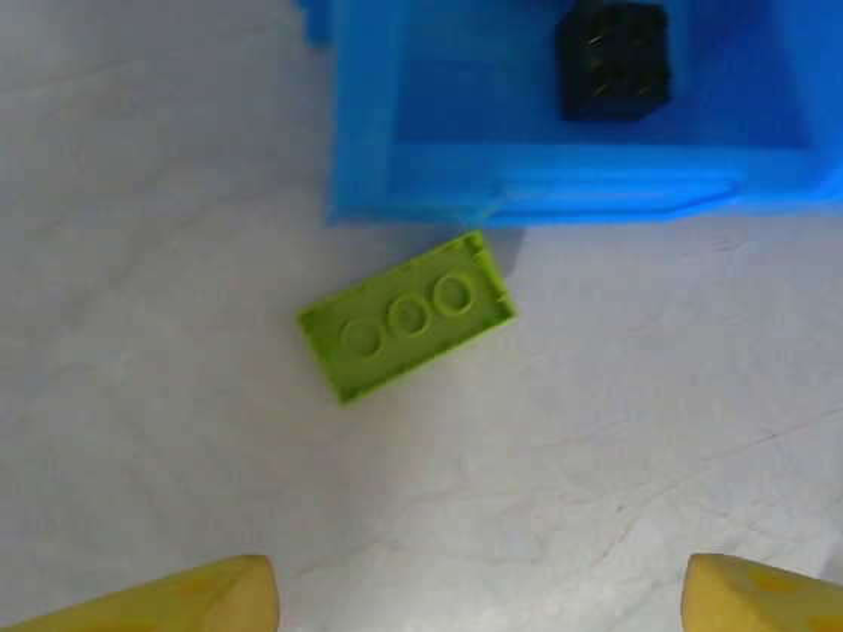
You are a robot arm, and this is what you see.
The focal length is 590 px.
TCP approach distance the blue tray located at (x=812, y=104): 12 centimetres
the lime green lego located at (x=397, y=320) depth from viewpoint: 19 centimetres
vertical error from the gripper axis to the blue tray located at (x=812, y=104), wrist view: up: 7 centimetres
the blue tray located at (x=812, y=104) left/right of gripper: right
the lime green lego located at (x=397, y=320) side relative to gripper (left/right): left
